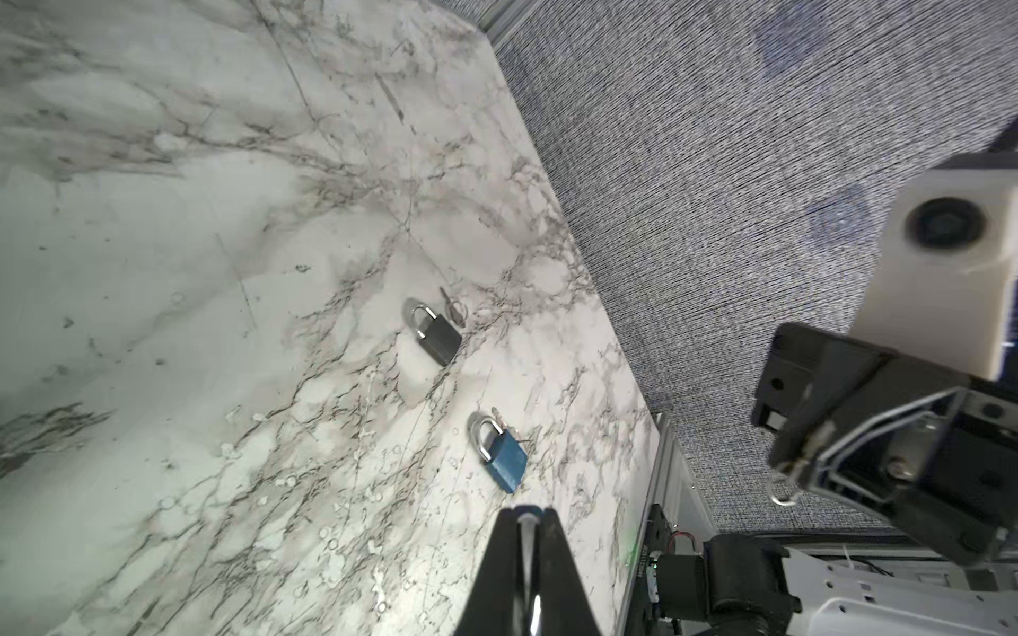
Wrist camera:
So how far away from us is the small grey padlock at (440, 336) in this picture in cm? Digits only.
29.0

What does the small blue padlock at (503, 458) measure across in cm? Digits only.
3.5

